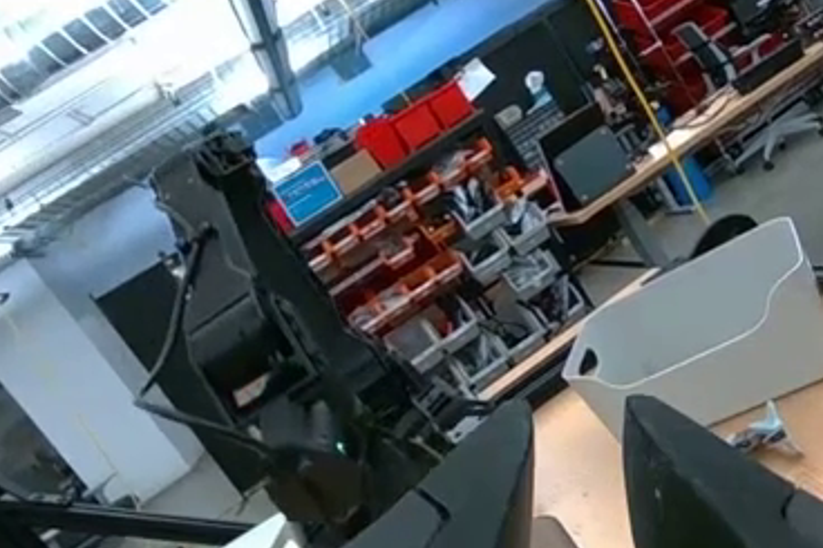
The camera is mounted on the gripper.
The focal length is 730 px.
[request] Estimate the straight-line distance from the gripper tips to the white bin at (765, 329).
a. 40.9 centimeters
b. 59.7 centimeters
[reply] a
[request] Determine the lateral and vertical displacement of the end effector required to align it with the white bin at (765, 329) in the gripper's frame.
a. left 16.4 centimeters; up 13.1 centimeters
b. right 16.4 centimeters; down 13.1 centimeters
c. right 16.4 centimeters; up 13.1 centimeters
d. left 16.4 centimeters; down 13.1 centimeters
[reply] b
